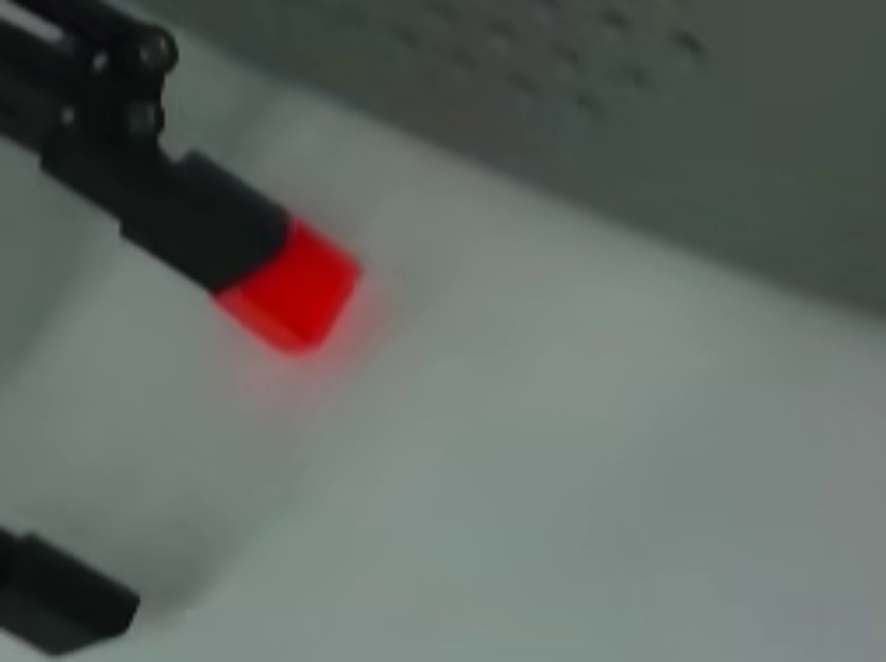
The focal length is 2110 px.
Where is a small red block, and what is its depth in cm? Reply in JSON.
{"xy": [295, 292], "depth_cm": 31.4}
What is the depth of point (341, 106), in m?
0.338
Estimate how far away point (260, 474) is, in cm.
31.4
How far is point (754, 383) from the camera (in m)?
0.286
